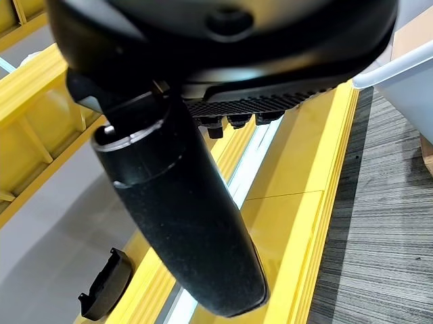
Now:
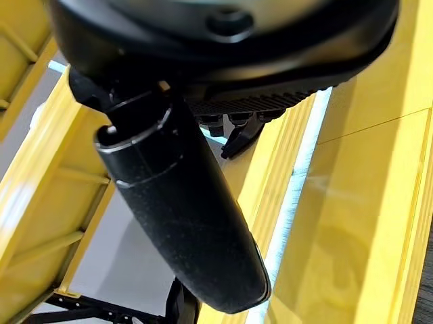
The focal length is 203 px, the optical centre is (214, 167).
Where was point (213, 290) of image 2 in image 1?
on the gripper
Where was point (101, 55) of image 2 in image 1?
on the gripper
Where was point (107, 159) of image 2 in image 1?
on the gripper
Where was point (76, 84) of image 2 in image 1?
on the gripper
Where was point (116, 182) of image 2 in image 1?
on the gripper
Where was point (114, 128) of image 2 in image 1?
on the gripper
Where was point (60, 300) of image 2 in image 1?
out of view
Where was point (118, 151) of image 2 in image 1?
on the gripper
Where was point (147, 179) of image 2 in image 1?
on the gripper
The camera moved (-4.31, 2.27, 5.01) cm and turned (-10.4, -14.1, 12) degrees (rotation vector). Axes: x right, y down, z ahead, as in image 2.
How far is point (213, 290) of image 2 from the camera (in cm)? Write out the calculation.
Match in image 1: it moves with the camera, so can't triangulate
Depth by eye: about 8.8 cm
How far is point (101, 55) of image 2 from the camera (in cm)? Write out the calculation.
Match in image 1: it moves with the camera, so can't triangulate
Depth by eye: about 4.8 cm
